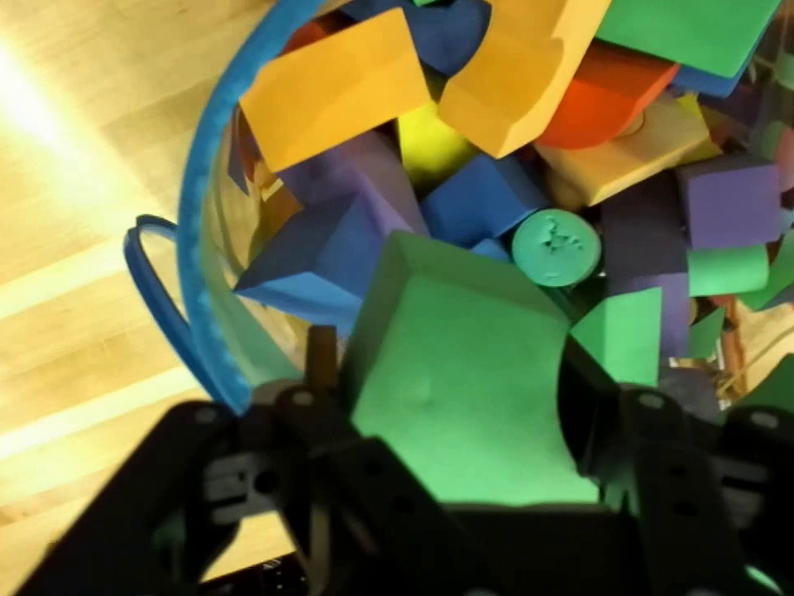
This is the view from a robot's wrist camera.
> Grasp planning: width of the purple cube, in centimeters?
4.2
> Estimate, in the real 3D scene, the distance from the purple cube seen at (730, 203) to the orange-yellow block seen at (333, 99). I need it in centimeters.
19.0
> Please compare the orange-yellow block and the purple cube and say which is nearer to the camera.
orange-yellow block
